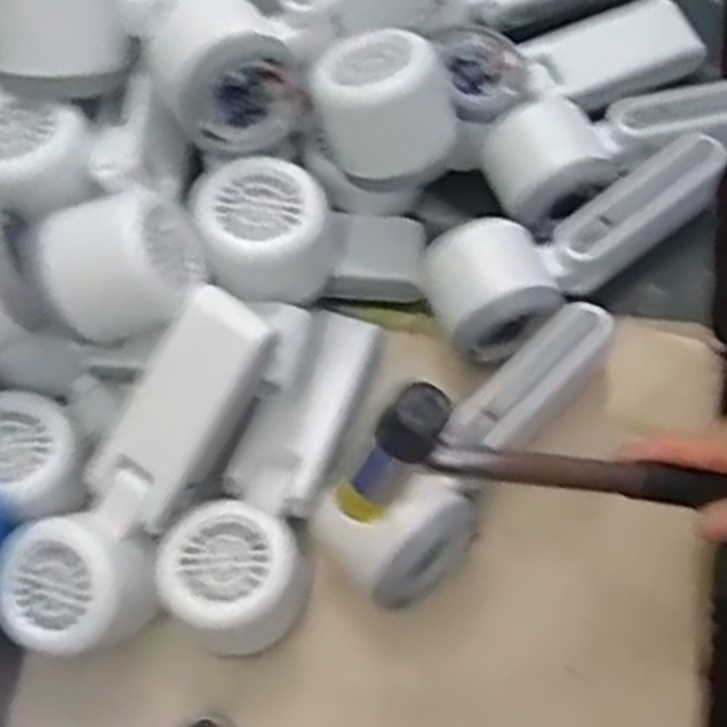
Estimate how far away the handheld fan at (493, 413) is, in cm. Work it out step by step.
Edge pixels: (324, 547), (613, 318)
True size ≈ 17.3 cm
Apparent size = √((613 - 324)² + (547 - 318)²) = 369 px
Focal length ≈ 1020 px
Distance = focal length × true size / apparent size = 1020 × 17.3 / 369 = 47.8 cm
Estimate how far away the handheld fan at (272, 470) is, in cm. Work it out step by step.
Edge pixels: (315, 311), (211, 651)
True size ≈ 16.8 cm
Apparent size = √((315 - 211)² + (651 - 311)²) = 356 px
Distance = focal length × true size / apparent size = 1020 × 16.8 / 356 = 48.1 cm
